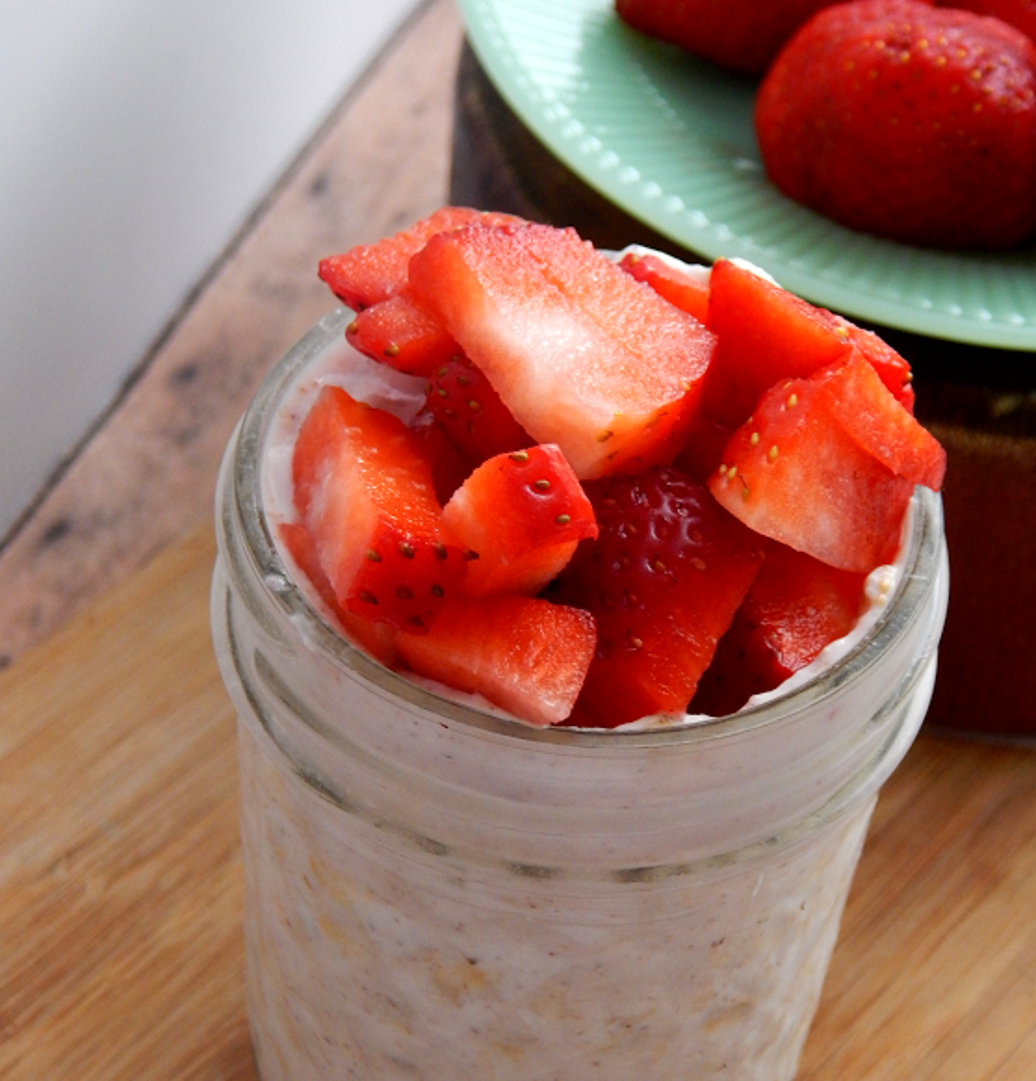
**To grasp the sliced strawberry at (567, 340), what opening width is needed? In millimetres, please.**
17 mm

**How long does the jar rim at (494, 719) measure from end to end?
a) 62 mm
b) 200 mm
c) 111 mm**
a) 62 mm

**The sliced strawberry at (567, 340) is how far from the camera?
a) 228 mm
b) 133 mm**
a) 228 mm

